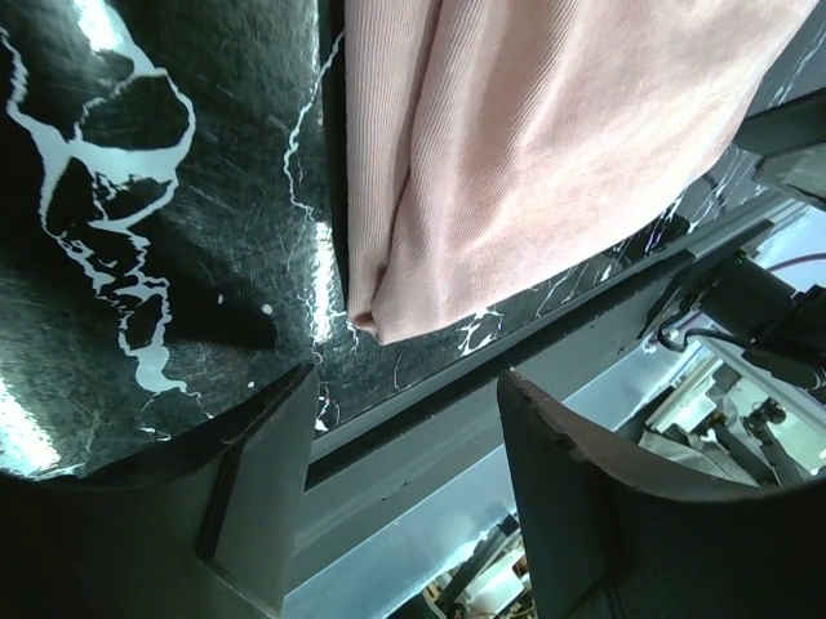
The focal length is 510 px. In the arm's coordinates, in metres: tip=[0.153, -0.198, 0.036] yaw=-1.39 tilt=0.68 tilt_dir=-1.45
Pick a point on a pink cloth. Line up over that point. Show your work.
Pink cloth: pixel (523, 132)
Where the gripper would land: (366, 333)
Offset right in the image ~ 0.038 m
Offset up in the image ~ 0.064 m
Image right, in the arm's axes = (cos(yaw), sin(yaw)) = (cos(-1.39), sin(-1.39)) = (0.180, -0.984)
Image up, in the arm's axes = (-sin(yaw), cos(yaw)) = (0.984, 0.180)
Move = offset right * image right + offset up * image up = 0.038 * (0.180, -0.984) + 0.064 * (0.984, 0.180) = (0.070, -0.026) m
Target = tip + move = (0.153, -0.198) + (0.070, -0.026) = (0.223, -0.224) m
Length of the move = sqrt(0.070**2 + (-0.026)**2) = 0.075 m
Lined up to begin with (within 0.02 m)? 0.075 >= 0.02, so no
